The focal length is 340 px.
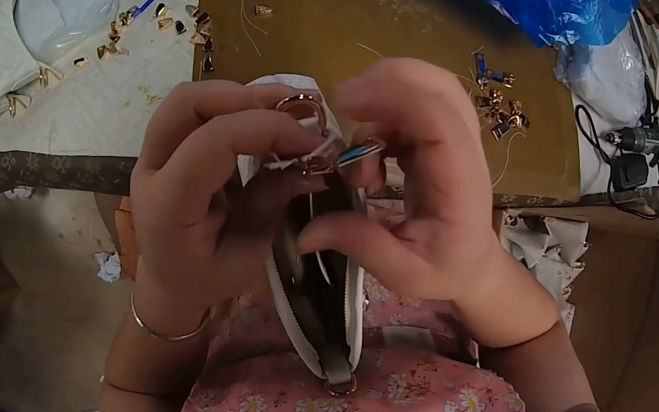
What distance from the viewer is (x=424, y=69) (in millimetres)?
119

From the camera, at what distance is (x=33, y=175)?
0.961 feet

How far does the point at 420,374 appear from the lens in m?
0.21

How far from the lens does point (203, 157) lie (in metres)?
0.11

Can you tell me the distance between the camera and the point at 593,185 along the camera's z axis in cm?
37.9

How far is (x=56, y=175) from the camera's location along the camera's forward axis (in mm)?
299

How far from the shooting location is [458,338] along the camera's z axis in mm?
330

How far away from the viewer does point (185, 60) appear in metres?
0.30

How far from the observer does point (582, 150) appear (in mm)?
370
